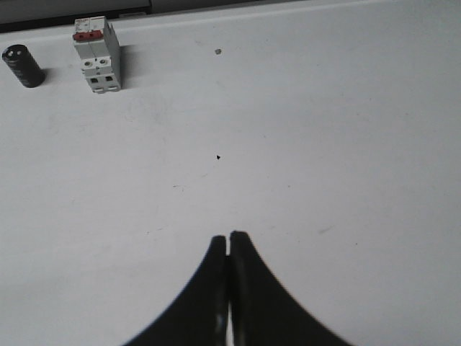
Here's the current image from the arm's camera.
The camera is 34 cm above the table.
